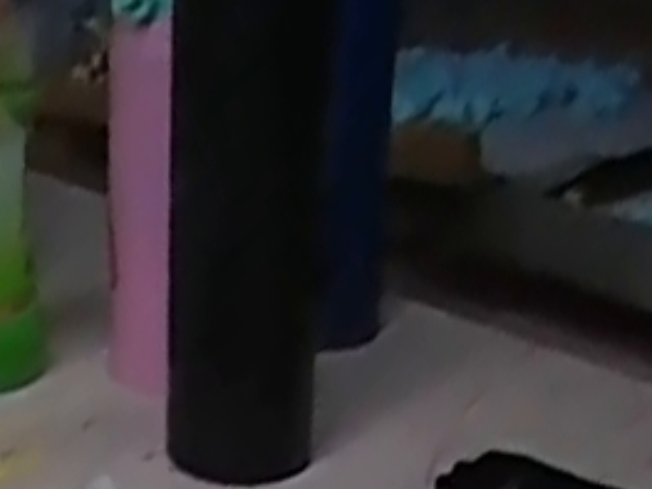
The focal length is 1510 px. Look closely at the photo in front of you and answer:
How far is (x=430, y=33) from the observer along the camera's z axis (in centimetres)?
162.1

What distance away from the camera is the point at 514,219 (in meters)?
1.01

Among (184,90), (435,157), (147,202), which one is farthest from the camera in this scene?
(435,157)

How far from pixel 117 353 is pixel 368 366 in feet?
0.44

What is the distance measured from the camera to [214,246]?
64.0cm

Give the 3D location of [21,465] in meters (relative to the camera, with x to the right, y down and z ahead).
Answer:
(-0.135, 0.098, 0.660)

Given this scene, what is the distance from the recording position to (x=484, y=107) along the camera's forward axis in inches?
47.97

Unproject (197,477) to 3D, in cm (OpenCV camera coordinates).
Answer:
(-5.6, 10.2, 65.9)

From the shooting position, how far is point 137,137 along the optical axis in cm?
70.3

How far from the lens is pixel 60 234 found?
1007mm

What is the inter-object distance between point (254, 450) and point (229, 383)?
1.27 inches

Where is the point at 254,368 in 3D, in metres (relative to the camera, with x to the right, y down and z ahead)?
(-0.031, 0.054, 0.656)

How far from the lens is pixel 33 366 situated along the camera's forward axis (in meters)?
0.74

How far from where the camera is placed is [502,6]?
5.042 ft

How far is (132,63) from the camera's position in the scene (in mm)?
697

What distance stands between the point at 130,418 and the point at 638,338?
1.227 ft

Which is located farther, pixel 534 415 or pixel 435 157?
pixel 435 157

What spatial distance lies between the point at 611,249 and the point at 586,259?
0.03m

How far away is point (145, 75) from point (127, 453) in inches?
6.76

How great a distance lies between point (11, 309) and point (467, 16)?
37.18 inches

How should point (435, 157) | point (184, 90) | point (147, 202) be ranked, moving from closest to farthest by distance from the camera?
point (184, 90), point (147, 202), point (435, 157)
